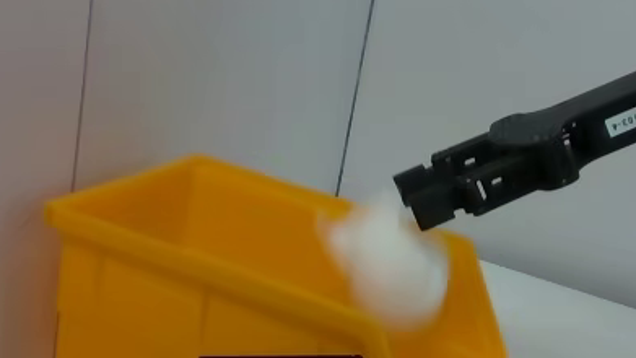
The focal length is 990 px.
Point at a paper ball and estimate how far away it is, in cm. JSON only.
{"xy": [384, 249], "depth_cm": 53.2}
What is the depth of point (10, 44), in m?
0.470
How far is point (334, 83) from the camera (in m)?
0.873
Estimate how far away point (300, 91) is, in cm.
80.8
